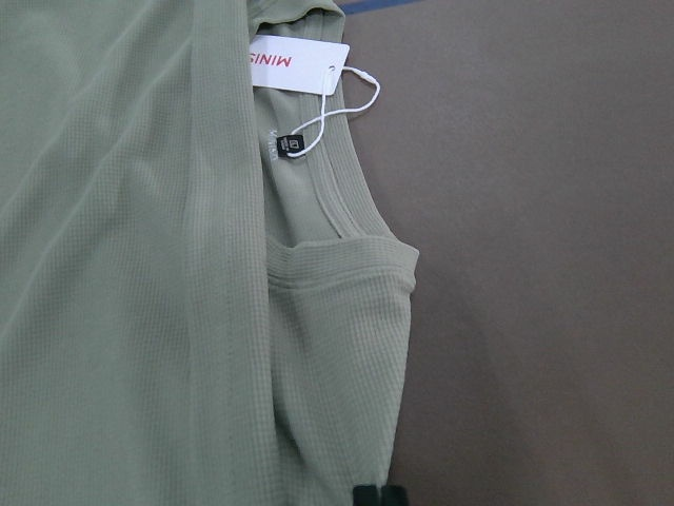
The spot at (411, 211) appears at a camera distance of 24.7cm.
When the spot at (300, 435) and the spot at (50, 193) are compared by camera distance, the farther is the spot at (50, 193).
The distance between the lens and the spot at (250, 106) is 26.6cm.
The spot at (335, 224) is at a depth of 23.9cm.
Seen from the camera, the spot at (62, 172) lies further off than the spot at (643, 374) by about 8.0cm.
